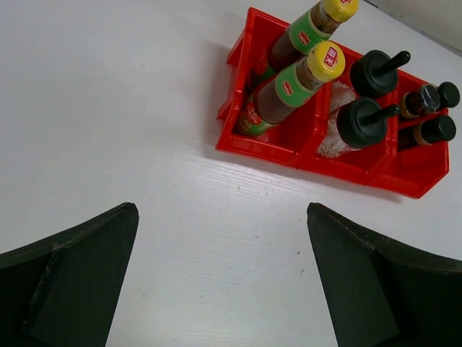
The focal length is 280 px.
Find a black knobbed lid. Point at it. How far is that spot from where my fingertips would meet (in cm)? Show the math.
Where the fingertips would meet: pixel (221, 208), depth: about 14.9 cm
Black knobbed lid: pixel (362, 119), depth: about 35.1 cm
Ahead = object depth - fingertip depth = 35.1 - 14.9 = 20.2 cm
Right of the fingertips: about 16.7 cm
Down from the fingertips: about -8.9 cm
Distance = sqrt(ahead^2 + right^2 + down^2) = sqrt(20.2^2 + 16.7^2 + (-8.9)^2) = 27.7 cm
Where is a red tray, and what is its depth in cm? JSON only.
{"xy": [291, 144], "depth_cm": 39.8}
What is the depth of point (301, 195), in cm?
42.6
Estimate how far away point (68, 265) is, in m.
0.087
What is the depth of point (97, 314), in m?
0.105
